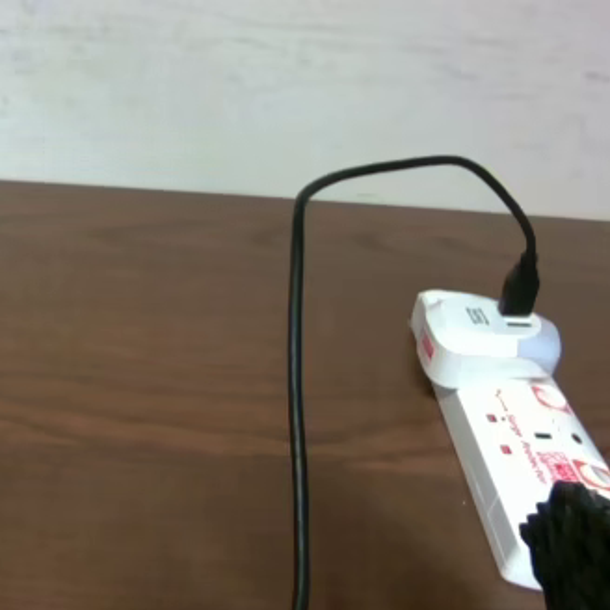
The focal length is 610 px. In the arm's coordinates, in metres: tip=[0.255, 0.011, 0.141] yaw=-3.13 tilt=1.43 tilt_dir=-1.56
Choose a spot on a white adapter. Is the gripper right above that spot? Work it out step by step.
White adapter: at (480, 344)
Where the gripper would land: below the picture
Error right in the picture ≈ 0.137 m
Error up in the picture ≈ 0.198 m
Picture right, in the arm's axes = (cos(yaw), sin(yaw)) = (cos(-3.13), sin(-3.13)) = (-1.000, -0.012)
Picture up, in the arm's axes = (-sin(yaw), cos(yaw)) = (0.012, -1.000)
Move = error right × picture right + error up × picture up = 0.137 × (-1.000, -0.012) + 0.198 × (0.012, -1.000) = (-0.135, -0.200) m
Goal = tip + move = (0.255, 0.011) + (-0.135, -0.200) = (0.120, -0.189) m
Length of the move = √((-0.135)² + (-0.200)²) = 0.241 m
Lined up (within 0.02 m)? 0.241 ≥ 0.02, so no
